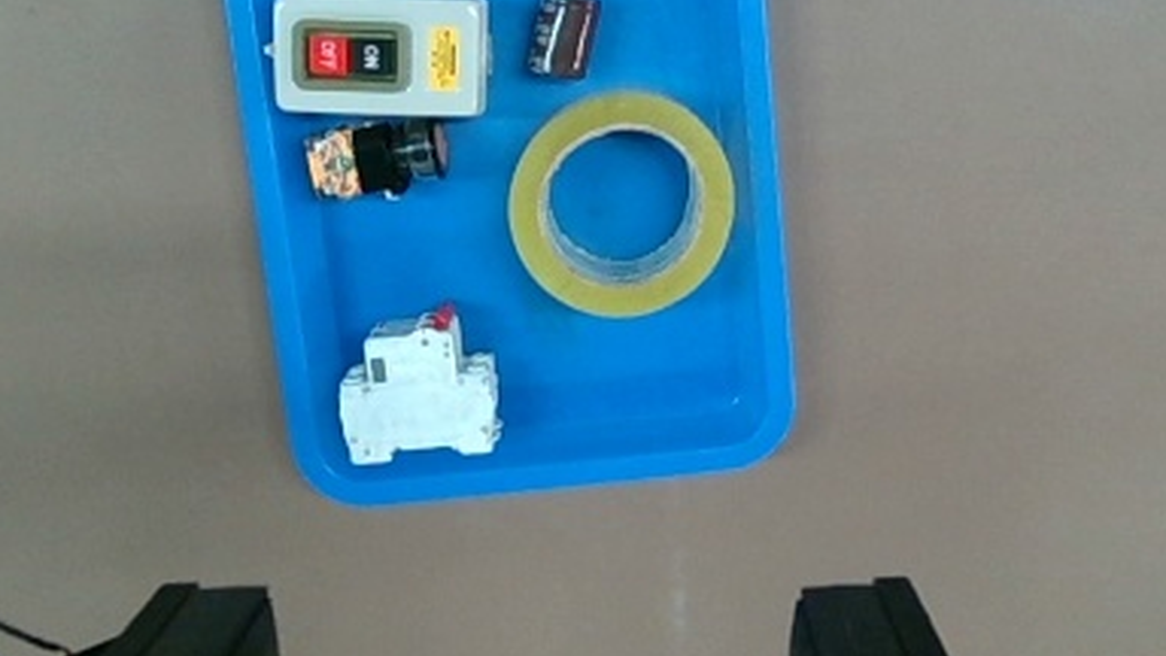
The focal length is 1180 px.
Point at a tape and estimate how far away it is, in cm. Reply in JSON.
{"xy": [605, 287], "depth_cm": 58.8}
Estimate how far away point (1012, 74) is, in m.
0.618
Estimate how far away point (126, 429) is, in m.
0.640
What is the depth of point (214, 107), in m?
0.611
